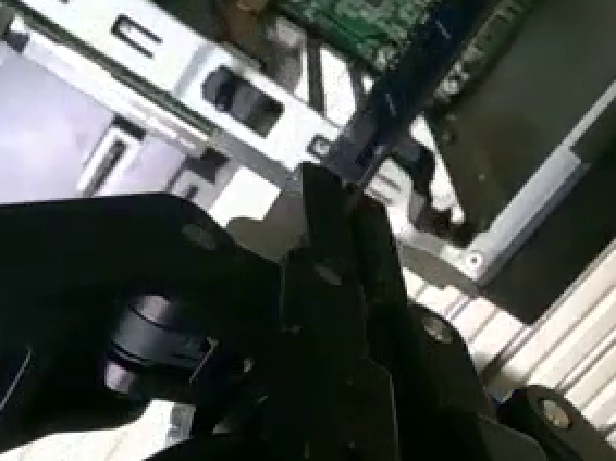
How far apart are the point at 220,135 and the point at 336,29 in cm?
13.5

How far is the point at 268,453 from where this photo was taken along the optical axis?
0.08 m

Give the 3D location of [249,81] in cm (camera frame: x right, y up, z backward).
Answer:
(-1.4, 3.5, -20.4)

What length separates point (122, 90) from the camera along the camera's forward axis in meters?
0.29

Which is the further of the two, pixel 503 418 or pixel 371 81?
pixel 371 81

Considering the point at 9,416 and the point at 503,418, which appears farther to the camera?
the point at 503,418

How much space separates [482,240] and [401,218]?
1.03 inches

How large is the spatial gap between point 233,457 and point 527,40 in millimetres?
292

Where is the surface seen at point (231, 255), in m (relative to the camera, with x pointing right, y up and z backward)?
(-0.010, -0.003, -0.114)

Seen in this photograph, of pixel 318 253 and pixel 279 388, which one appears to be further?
pixel 318 253

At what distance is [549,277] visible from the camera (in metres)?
0.23

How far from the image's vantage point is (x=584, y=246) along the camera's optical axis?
0.23m

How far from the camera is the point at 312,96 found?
0.28 m

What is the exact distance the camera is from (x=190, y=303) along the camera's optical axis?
0.10 m

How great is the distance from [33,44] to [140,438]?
0.25 metres

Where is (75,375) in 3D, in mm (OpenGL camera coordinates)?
(-27, -17, -100)

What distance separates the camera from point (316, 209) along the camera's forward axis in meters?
0.14

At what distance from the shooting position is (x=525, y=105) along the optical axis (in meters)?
0.31

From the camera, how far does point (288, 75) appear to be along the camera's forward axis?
0.946ft

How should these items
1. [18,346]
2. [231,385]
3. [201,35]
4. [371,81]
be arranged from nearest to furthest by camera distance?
[18,346] < [231,385] < [201,35] < [371,81]

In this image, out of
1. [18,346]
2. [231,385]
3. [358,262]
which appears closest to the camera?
[18,346]

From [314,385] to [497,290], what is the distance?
152 millimetres
